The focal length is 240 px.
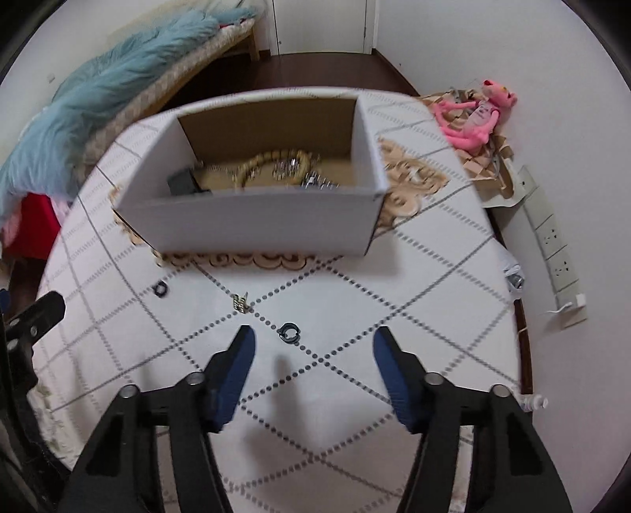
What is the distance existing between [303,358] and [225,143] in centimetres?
21.2

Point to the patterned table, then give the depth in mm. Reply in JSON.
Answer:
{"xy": [355, 324], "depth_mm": 161}

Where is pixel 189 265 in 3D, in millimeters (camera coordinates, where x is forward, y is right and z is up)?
(184, -103, 3)

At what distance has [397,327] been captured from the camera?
159 mm

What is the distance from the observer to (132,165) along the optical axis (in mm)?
256

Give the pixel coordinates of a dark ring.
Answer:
(289,332)

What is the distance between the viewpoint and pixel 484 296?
0.16m

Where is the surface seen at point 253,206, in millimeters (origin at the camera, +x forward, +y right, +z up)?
(131, -34, 35)

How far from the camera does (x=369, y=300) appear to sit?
0.17m

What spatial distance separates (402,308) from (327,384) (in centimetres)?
7.4

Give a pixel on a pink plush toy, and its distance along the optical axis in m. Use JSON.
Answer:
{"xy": [473, 115], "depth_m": 0.513}

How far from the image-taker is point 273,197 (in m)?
0.12

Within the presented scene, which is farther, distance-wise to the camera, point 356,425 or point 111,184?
point 111,184

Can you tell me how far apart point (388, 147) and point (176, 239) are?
0.23 m

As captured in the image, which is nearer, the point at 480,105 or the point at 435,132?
the point at 435,132

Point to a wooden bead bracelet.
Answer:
[272, 162]

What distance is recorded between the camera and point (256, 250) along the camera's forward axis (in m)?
0.18

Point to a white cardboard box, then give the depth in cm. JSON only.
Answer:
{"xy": [252, 215], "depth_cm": 13.9}

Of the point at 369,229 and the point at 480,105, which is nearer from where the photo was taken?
the point at 369,229

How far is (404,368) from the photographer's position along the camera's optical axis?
0.08 m

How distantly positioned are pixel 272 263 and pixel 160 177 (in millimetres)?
128

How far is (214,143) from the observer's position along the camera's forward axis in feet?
0.69
